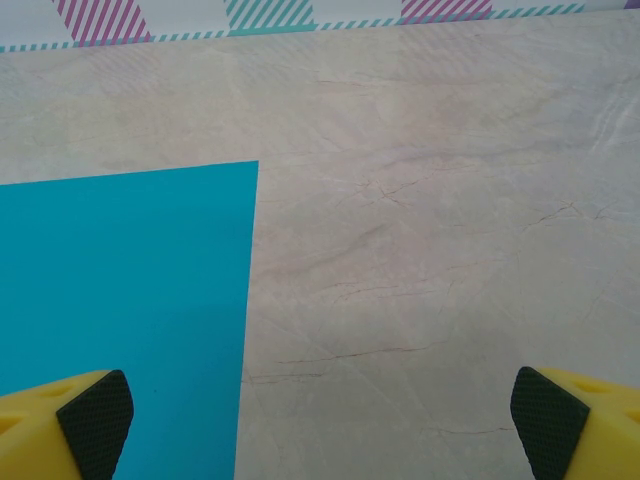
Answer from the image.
Input: Is it the surface at (296, 278) or the surface at (284, 188) that's farther from the camera?
Output: The surface at (284, 188)
Input: How far is the sheet at pixel (121, 301) from where the picture was taken (centimeters)?
Output: 19.5 cm
Input: What's the depth to the surface at (45, 251) (centimeters)?
Output: 22.1 cm
Input: Tell which is farther away: the surface at (29, 20) or the surface at (543, 220).
Output: The surface at (29, 20)
Input: So how far away from us is the surface at (60, 241) in this picture (centimeters)?
Output: 22.4 cm
Input: What distance is the surface at (490, 170) from the camera at (centimeters)?
Output: 23.0 cm
Input: How far from the sheet at pixel (121, 301) is the surface at (29, 20) (centimeters)?
Output: 38.4 cm
